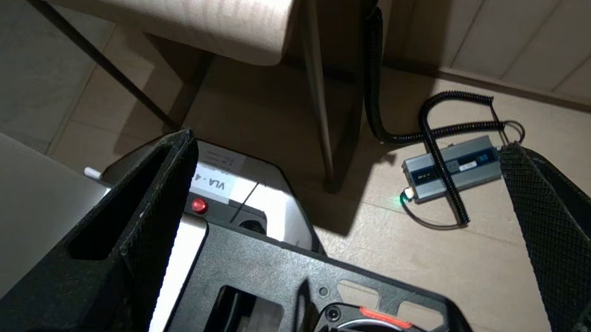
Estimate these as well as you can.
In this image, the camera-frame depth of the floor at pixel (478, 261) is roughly 94 cm.
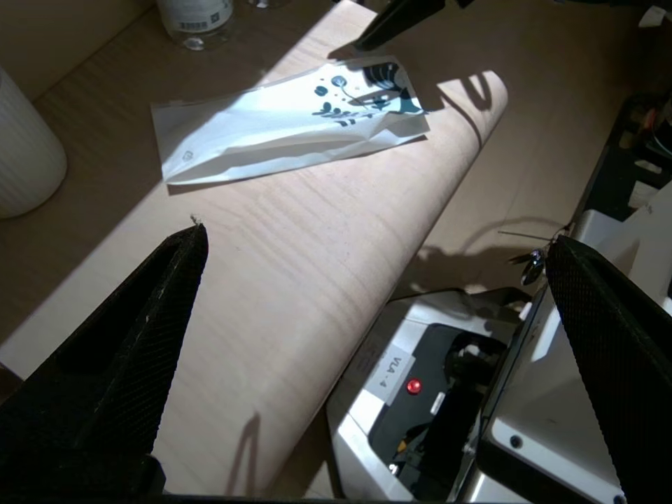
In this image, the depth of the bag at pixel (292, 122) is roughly 42 cm.
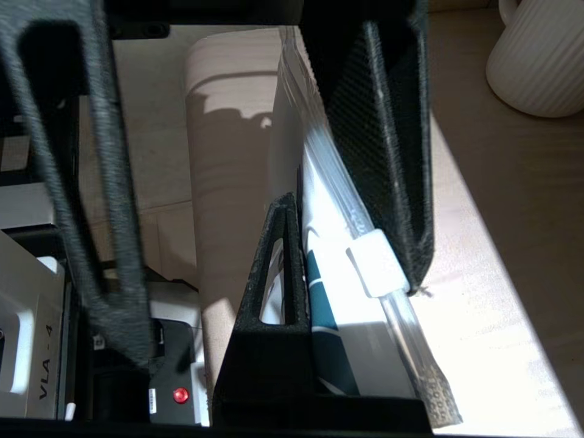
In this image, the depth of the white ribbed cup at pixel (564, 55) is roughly 29 cm.
